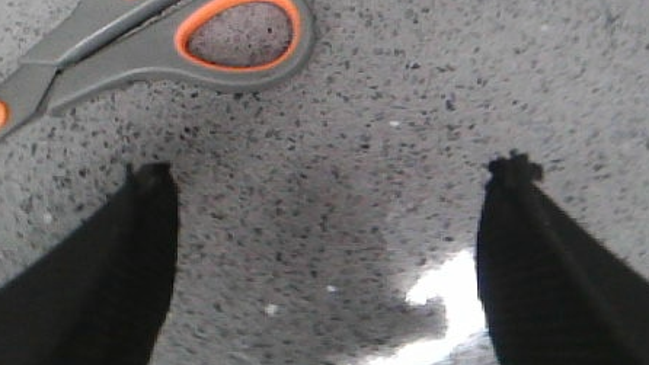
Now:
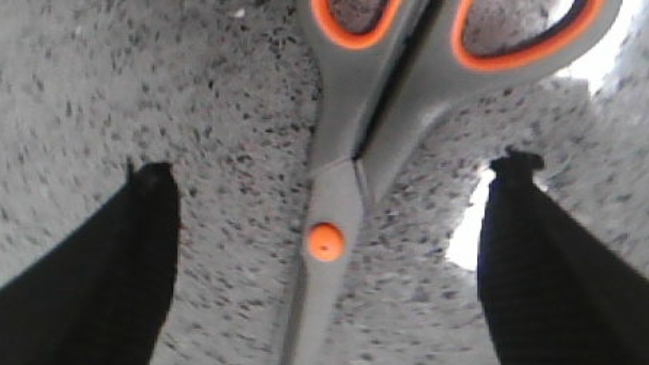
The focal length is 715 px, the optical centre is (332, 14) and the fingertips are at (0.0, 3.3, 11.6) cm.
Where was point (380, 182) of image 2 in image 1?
[60, 98]
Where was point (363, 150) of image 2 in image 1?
[66, 68]
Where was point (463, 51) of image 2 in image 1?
[184, 42]
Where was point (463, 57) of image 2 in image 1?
[180, 44]
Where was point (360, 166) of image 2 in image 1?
[56, 80]
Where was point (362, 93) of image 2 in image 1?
[97, 27]
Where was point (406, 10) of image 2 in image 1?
out of view
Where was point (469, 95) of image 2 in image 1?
[166, 70]
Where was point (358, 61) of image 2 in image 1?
[111, 4]
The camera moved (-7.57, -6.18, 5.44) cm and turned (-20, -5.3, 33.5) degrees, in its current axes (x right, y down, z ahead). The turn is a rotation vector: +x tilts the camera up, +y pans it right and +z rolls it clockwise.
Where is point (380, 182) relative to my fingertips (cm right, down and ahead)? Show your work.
Match in image 1: (60, 98)
Lens distortion: small
Without the rotation = (60, 98) rotated by (20, 5.3, -33.5) degrees = (151, -25)
Parallax in x = 151 - 380 = -229 px
Pixels from centre = 151 - 332 = -181 px
Depth = (focal length · move right - pixels from centre · move ahead) / parallax = (715 · (-7.57) - (-181) · 5.44) / (-229) = (-5412.55 - (-984.64)) / (-229) = -4427.91 / (-229) = 19.3 cm
Right of the camera = (x - centre x) · depth / focal length = (380 - 332) · 19.3 / 715 = 1.3 cm
Down from the camera = (y - centre y) · depth / focal length = (182 - 14) · 19.3 / 715 = 4.5 cm
Offset = (right, down, depth) - fingertips = (1.3, 4.5, 19.3) - (0.0, 3.3, 11.6) = (1.3, 1.2, 7.7) cm
Would closing now pinch that exact spot? no
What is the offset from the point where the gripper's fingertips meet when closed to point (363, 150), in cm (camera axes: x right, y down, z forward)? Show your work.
Match in image 1: (66, 68)
Lens distortion: small
Without the rotation = (66, 68) rotated by (20, 5.3, -33.5) degrees = (137, -52)
Parallax in x = 137 - 363 = -226 px
Pixels from centre = 137 - 332 = -195 px
Depth = (focal length · move right - pixels from centre · move ahead) / parallax = (715 · (-7.57) - (-195) · 5.44) / (-226) = (-5412.55 - (-1060.8)) / (-226) = -4351.75 / (-226) = 19.3 cm
Right of the camera = (x - centre x) · depth / focal length = (363 - 332) · 19.3 / 715 = 0.8 cm
Down from the camera = (y - centre y) · depth / focal length = (150 - 14) · 19.3 / 715 = 3.7 cm
Offset = (right, down, depth) - fingertips = (0.8, 3.7, 19.3) - (0.0, 3.3, 11.6) = (0.8, 0.4, 7.7) cm
Would closing now pinch that exact spot? no
